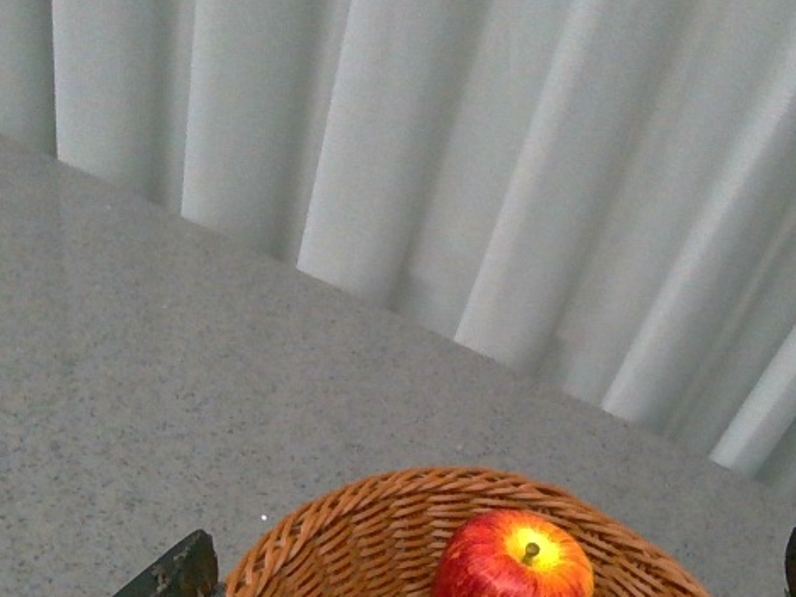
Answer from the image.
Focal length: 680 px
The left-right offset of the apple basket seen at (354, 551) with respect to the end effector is 4.4 centimeters to the left.
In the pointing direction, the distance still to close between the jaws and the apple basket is 16.6 centimeters.
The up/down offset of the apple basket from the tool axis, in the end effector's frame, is 15.7 centimeters down.
